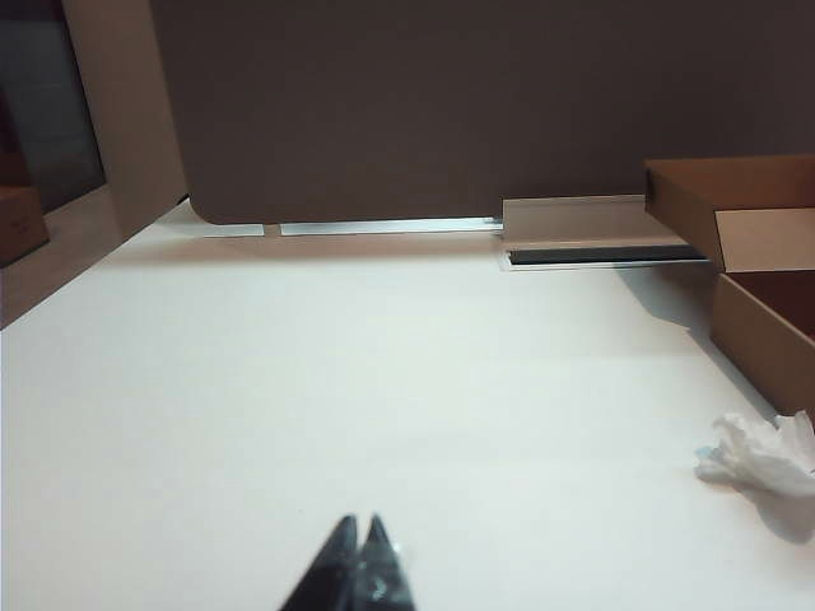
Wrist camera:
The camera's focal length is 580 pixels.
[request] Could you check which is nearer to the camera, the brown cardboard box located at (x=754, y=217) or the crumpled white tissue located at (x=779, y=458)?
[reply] The crumpled white tissue is closer.
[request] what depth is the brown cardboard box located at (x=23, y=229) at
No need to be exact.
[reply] I'd say 2.11 metres.
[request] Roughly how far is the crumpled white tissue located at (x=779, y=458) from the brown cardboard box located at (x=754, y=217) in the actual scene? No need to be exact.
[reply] ~0.38 metres
